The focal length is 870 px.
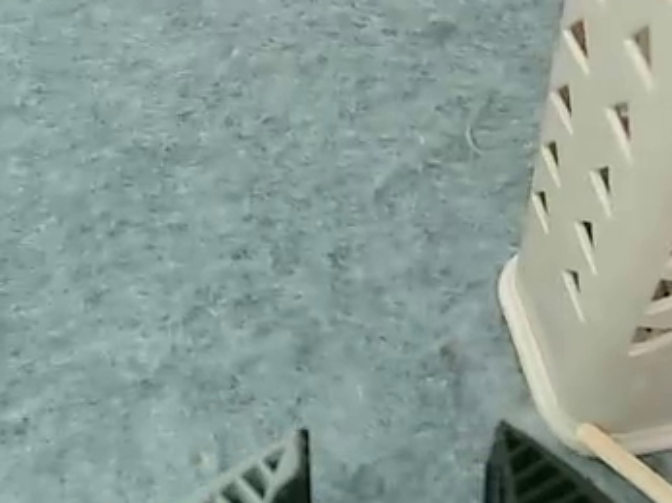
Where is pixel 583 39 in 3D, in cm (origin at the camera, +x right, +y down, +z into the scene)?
(4.9, -4.1, 17.1)

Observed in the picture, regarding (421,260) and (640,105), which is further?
(421,260)

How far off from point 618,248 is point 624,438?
6.4 cm

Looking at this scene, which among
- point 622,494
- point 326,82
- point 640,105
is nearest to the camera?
point 640,105

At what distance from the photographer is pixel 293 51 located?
320mm

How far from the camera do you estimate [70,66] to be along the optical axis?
0.32 meters

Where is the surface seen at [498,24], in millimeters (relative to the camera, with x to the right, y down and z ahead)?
(60, -83, 323)

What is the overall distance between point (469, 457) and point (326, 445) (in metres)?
0.04

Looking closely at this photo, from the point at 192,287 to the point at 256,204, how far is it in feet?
0.12

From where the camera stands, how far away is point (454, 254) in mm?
252

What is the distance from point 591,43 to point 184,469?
0.13 metres

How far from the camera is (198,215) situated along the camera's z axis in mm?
269

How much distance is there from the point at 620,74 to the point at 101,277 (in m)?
0.16

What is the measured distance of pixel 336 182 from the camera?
0.900 feet

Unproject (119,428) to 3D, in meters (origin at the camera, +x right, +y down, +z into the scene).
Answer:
(-0.054, 0.044, 0.221)

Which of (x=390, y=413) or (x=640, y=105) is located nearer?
(x=640, y=105)

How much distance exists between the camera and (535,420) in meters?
0.21

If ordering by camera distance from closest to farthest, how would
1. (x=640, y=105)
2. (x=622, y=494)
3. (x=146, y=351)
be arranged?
(x=640, y=105) < (x=622, y=494) < (x=146, y=351)

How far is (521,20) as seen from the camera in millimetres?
324

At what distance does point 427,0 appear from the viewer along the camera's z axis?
337mm

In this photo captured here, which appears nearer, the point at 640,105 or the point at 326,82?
the point at 640,105

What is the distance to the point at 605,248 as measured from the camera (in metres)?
0.17

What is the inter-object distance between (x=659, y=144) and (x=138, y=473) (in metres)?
0.14
